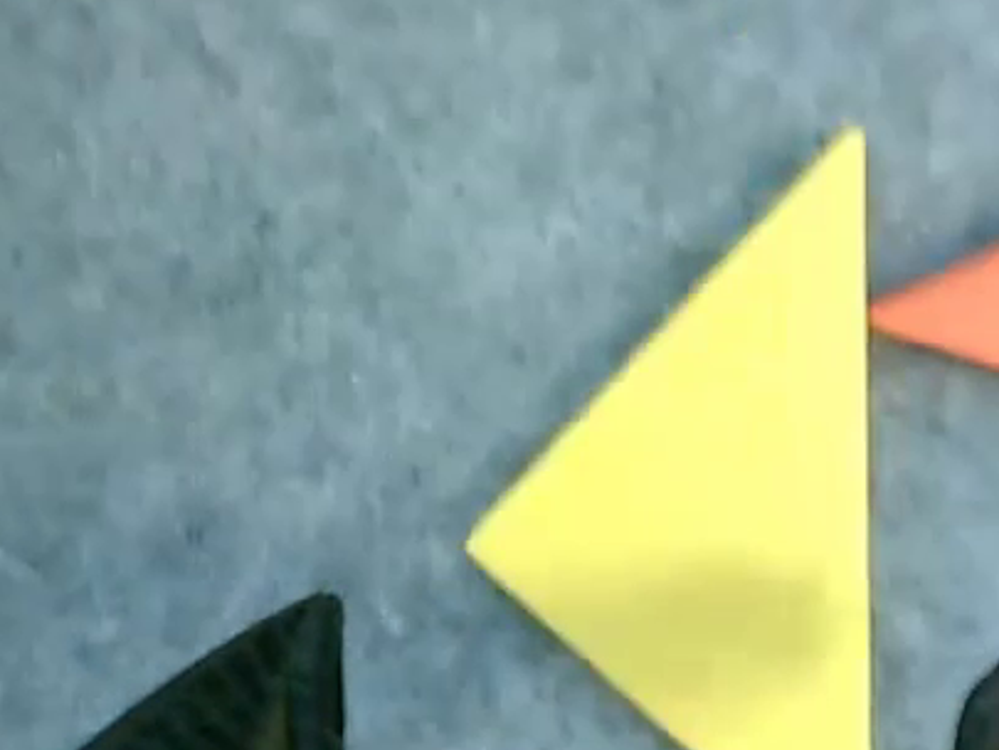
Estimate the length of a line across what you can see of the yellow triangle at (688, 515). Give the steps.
Actual span ≈ 4.8 cm
Edges: (481, 517), (869, 514)
Span in pixels = √((869 − 481)² + (517 − 514)²) = 388 px
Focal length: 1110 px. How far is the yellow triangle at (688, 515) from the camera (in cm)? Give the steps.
Depth = focal length × actual span / span in pixels = 1110 × 4.8 / 388 = 13.7 cm
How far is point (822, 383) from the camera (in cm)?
13.3
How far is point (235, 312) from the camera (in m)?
0.154
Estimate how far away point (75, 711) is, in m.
0.168
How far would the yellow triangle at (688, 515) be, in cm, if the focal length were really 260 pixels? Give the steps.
Depth = focal length × actual span / span in pixels = 260 × 4.8 / 388 = 3.2 cm
